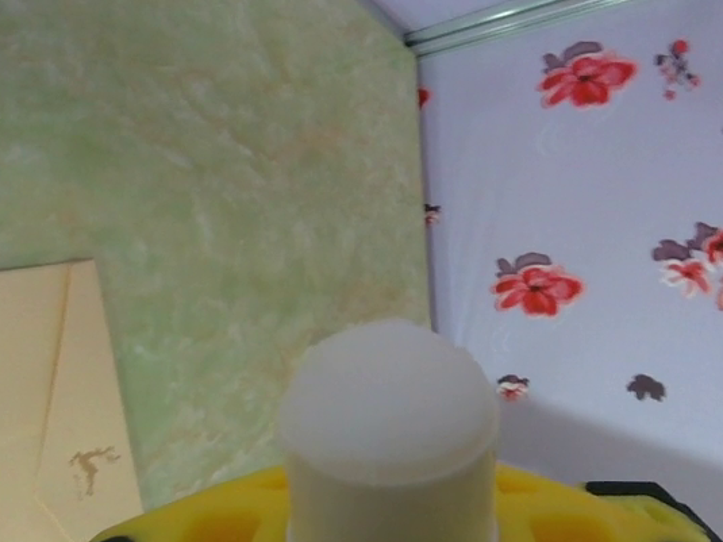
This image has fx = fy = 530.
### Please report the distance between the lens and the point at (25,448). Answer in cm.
26.6 cm

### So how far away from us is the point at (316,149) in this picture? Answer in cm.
51.6 cm

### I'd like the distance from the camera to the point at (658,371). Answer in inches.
24.5 in

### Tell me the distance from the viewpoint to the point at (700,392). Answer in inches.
23.6 in

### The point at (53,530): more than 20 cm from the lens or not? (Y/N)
Y

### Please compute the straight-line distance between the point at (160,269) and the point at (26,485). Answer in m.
0.140 m

